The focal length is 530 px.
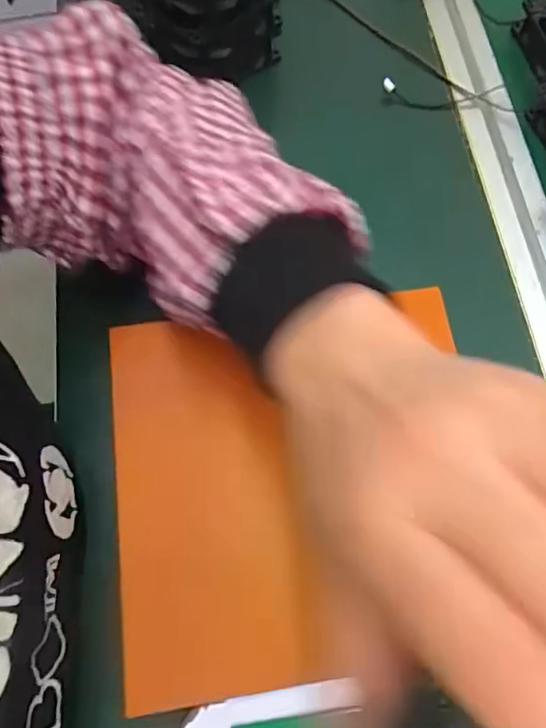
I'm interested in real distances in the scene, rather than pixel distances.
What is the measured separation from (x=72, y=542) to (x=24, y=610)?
0.149 ft

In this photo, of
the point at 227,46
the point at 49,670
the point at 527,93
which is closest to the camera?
the point at 49,670

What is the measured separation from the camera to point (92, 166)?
0.249 m

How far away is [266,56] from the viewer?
409mm

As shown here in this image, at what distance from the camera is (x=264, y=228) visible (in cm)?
20.8

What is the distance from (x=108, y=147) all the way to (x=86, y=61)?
0.116 feet

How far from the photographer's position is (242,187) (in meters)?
0.223

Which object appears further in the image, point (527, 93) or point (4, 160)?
point (527, 93)

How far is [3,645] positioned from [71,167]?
20.2cm

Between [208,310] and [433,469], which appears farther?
[208,310]

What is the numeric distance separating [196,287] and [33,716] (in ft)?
0.633

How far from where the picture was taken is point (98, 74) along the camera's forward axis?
0.241 meters

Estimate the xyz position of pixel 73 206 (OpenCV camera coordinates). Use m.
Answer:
(-0.090, -0.072, 0.251)

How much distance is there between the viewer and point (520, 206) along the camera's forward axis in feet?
1.281

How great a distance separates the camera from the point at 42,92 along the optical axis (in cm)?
23.3

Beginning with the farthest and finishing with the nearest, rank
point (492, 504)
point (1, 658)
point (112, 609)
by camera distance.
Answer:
1. point (112, 609)
2. point (1, 658)
3. point (492, 504)

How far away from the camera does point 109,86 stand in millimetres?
242

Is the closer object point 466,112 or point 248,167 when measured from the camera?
point 248,167

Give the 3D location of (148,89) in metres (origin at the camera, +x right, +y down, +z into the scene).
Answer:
(-0.058, -0.130, 0.259)

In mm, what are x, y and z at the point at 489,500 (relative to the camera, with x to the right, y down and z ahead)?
(44, 27, 104)

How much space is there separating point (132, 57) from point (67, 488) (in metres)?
0.212

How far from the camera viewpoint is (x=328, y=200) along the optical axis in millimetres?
218
